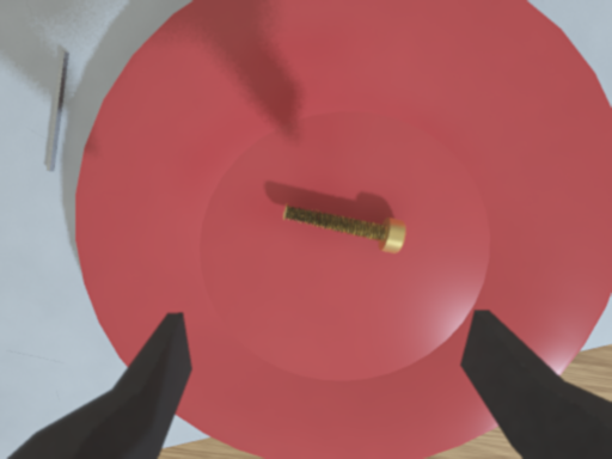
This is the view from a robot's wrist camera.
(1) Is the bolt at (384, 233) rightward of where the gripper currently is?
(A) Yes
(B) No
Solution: A
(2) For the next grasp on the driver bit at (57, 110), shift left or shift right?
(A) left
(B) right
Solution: A
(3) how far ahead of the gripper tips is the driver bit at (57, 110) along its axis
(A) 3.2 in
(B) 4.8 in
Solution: A
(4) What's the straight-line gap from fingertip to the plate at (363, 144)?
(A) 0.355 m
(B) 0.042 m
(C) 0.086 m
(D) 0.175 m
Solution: C
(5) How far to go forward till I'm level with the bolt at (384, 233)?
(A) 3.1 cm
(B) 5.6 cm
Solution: B
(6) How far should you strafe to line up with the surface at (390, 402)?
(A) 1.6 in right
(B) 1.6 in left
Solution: A
